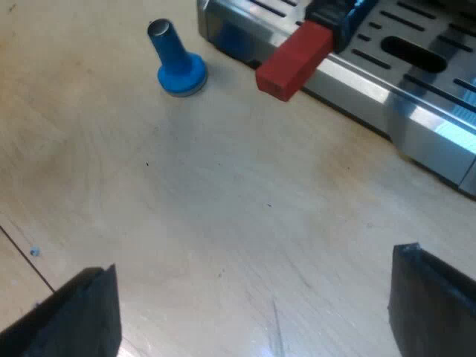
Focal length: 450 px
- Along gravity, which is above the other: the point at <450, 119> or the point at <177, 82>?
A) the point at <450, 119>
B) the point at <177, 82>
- A
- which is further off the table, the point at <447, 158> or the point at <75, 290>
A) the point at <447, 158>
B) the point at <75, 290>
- B
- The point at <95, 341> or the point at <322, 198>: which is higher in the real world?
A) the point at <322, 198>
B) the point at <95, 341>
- B
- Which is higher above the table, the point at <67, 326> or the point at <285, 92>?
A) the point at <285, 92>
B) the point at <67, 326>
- B
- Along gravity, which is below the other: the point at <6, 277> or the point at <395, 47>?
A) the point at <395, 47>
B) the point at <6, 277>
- B
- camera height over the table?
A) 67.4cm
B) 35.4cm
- B
